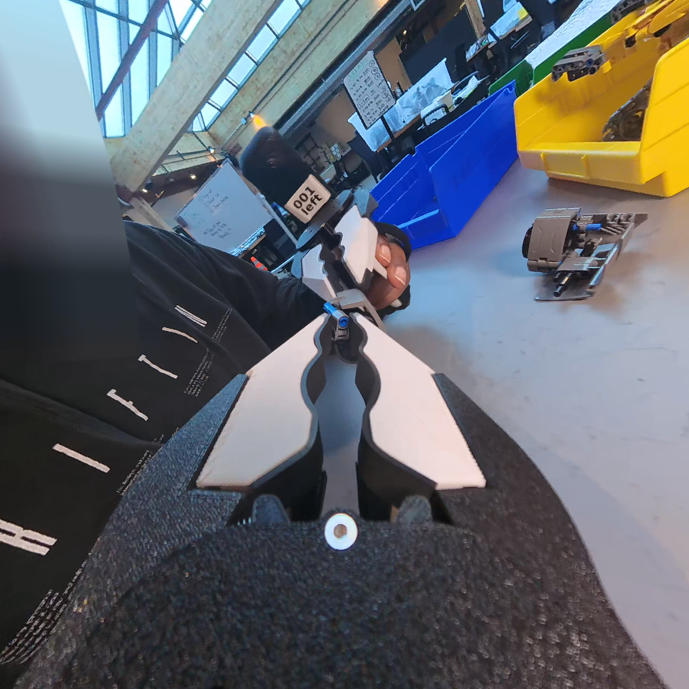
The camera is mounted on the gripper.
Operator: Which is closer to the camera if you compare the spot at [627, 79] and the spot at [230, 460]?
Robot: the spot at [230, 460]
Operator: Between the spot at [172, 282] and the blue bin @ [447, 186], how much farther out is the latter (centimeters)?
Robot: 5.7 centimeters
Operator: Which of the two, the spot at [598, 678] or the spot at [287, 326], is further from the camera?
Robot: the spot at [287, 326]
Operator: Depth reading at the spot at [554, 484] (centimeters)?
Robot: 14.6 centimeters
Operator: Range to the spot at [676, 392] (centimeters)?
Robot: 14.2 centimeters
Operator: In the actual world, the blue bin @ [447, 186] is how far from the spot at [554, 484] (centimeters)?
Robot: 38.0 centimeters
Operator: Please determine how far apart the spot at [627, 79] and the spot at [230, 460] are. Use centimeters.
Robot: 54.0 centimeters
